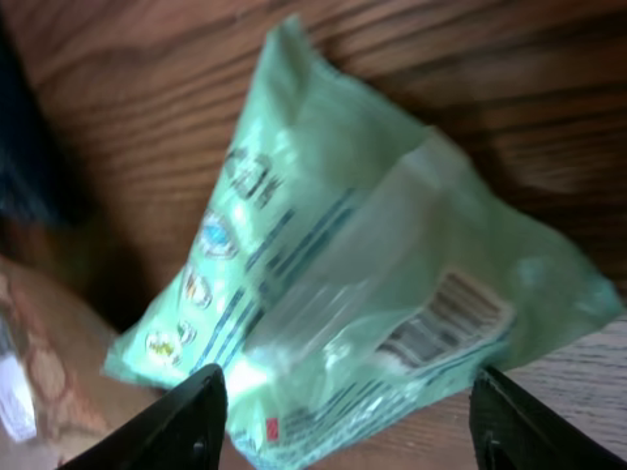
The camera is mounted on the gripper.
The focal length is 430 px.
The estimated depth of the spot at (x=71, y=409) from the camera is 16.8 cm.
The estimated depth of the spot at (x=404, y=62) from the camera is 9.0 cm.
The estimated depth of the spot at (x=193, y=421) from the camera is 7.9 cm.
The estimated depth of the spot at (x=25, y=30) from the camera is 15.3 cm.
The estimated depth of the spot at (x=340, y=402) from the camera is 9.6 cm.
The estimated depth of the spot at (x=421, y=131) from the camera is 8.5 cm.
